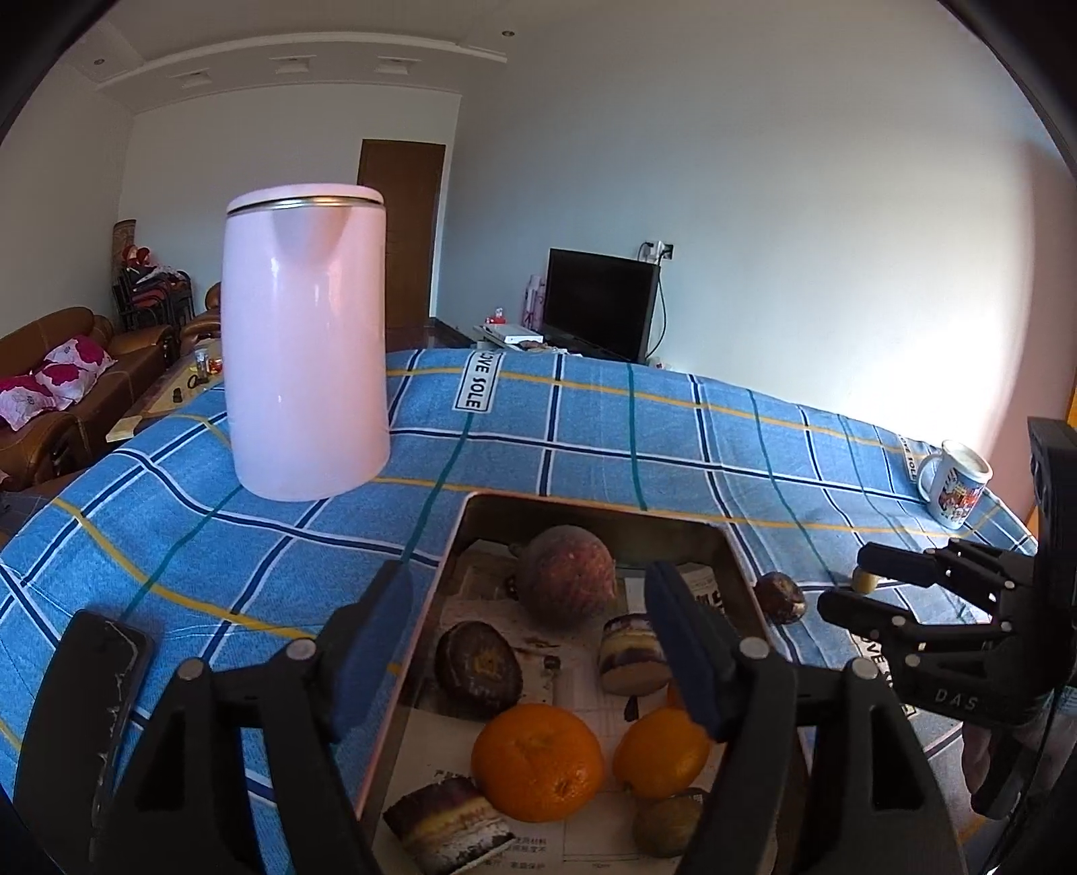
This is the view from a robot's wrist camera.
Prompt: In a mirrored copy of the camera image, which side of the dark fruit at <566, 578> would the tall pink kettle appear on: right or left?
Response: right

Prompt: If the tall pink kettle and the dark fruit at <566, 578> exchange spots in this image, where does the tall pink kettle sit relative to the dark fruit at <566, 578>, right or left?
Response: right

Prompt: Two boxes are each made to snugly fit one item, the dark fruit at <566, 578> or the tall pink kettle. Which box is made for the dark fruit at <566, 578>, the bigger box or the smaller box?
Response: the smaller box

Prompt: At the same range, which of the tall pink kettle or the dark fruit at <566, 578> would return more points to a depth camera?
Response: the tall pink kettle

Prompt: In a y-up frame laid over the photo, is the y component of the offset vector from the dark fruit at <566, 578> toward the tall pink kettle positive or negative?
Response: positive

